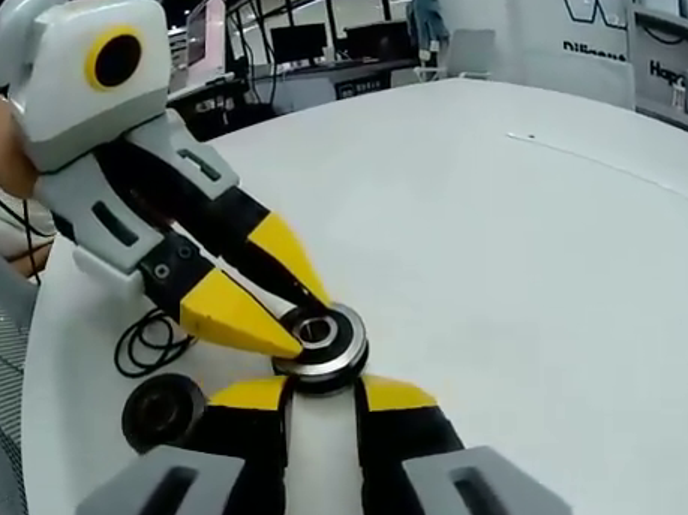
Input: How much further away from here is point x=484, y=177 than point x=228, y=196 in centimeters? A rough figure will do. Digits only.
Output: 15
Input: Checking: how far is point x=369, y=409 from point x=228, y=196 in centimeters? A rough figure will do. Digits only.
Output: 10
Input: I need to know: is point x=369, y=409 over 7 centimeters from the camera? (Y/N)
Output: Y
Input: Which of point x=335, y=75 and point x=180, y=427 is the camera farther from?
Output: point x=335, y=75
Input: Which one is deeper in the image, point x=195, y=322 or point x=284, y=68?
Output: point x=284, y=68
